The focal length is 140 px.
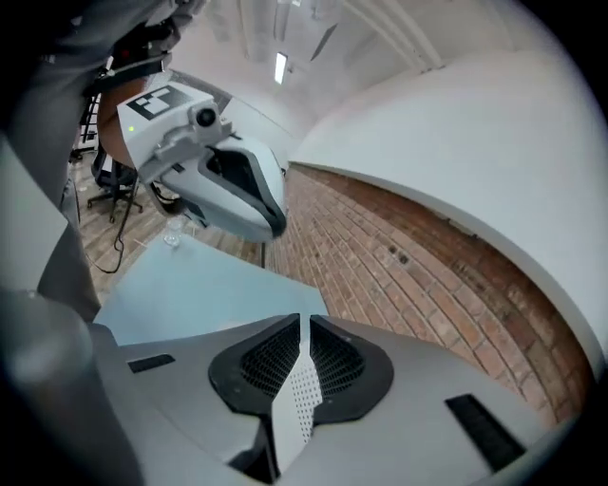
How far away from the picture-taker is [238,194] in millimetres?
86

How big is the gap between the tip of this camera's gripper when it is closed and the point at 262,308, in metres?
0.41

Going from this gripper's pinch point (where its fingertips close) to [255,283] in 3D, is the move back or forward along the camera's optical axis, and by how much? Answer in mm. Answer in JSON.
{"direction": "forward", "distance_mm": 420}

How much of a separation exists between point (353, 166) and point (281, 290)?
826mm

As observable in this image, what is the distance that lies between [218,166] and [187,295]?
0.38 meters

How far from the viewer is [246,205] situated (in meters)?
0.09

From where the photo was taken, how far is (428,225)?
0.45m

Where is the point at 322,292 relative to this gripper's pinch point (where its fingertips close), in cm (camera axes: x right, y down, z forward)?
(10.2, 21.1, 65.2)

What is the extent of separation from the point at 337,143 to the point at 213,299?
1543mm

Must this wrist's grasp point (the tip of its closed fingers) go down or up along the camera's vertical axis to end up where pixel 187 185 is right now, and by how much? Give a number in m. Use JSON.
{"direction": "up", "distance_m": 0.094}

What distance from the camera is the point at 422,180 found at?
408mm

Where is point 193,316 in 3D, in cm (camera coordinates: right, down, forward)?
(-28.2, 18.3, 28.7)

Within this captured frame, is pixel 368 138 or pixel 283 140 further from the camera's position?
pixel 283 140

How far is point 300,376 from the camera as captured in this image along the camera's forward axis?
281mm

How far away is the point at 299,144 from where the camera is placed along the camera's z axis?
12.025ft

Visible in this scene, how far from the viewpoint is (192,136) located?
0.272ft

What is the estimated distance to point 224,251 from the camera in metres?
1.52

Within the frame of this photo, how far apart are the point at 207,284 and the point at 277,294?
0.27 m

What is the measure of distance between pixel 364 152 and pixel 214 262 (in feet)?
3.31

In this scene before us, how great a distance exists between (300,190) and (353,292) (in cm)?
160.0

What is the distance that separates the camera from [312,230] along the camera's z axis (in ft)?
3.79

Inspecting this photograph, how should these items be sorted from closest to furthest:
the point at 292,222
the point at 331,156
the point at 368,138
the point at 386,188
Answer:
the point at 386,188 → the point at 368,138 → the point at 331,156 → the point at 292,222

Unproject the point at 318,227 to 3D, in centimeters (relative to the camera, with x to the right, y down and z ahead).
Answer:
(10.4, -13.1, 109.4)

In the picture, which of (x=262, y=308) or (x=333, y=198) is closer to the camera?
(x=262, y=308)

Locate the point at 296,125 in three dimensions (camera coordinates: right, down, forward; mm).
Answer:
(-233, -3352, 3382)

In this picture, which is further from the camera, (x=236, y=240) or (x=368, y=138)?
(x=236, y=240)

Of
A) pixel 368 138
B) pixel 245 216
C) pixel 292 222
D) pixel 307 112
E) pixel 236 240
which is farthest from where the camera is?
pixel 307 112
